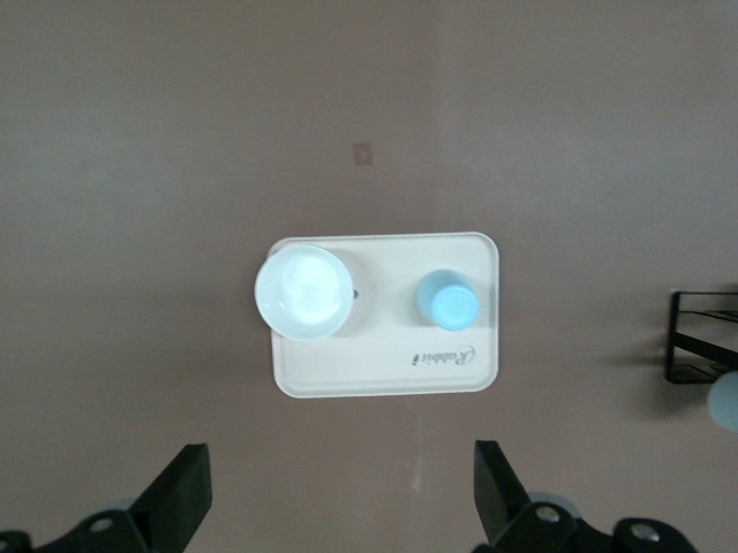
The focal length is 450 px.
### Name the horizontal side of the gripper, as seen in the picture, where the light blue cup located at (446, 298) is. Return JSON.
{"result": "right"}

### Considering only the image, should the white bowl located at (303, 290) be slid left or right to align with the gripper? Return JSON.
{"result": "right"}

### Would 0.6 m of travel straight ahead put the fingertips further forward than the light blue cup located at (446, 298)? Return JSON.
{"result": true}

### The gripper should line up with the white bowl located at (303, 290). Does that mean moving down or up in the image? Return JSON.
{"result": "up"}

